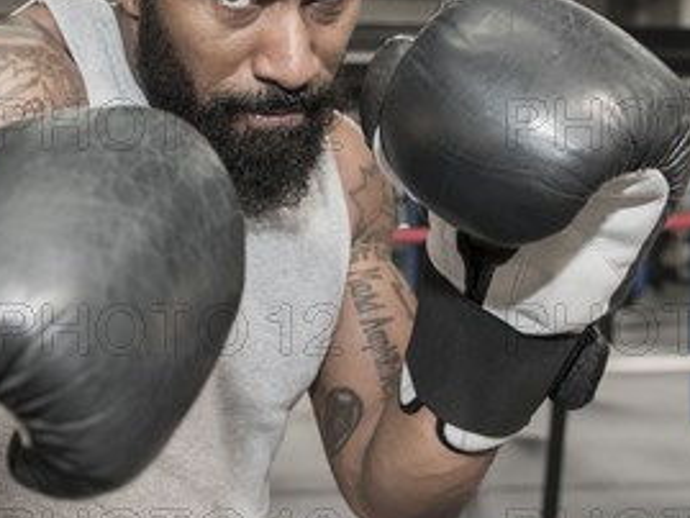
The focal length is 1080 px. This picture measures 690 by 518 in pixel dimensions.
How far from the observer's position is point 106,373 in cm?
61

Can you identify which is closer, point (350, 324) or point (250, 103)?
point (250, 103)

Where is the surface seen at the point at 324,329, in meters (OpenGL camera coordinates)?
(-0.02, -0.07, -1.08)

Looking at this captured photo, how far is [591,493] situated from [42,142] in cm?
357

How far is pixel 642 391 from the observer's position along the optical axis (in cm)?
599

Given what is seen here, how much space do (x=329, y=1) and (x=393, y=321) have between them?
0.38 meters

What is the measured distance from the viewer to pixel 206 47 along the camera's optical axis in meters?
0.94

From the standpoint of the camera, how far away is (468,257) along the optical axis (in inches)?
39.5

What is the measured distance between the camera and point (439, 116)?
0.92 m

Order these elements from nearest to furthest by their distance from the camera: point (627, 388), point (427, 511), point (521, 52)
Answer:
1. point (521, 52)
2. point (427, 511)
3. point (627, 388)

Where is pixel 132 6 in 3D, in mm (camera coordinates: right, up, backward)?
(-205, 243, -1019)

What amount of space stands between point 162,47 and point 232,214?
34 centimetres

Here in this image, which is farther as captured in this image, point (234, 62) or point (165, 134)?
point (234, 62)

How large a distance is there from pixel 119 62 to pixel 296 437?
12.5 feet

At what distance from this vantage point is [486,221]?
0.89m

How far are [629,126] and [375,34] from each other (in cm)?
214

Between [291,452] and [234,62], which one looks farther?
[291,452]

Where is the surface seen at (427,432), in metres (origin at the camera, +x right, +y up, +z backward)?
(0.08, -0.16, -1.04)

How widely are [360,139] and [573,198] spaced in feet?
1.41

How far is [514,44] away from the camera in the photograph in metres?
0.92

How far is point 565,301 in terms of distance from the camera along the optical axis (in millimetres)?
970

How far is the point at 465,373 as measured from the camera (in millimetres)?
998

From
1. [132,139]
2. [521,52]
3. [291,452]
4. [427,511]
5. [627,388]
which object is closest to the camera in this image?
[132,139]
